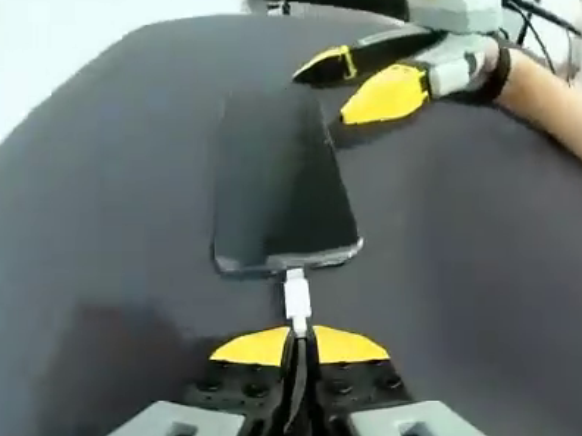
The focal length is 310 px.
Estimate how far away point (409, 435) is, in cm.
4.9
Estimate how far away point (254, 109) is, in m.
0.24
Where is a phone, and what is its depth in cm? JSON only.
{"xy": [284, 218], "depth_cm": 17.0}
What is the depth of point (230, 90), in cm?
28.1
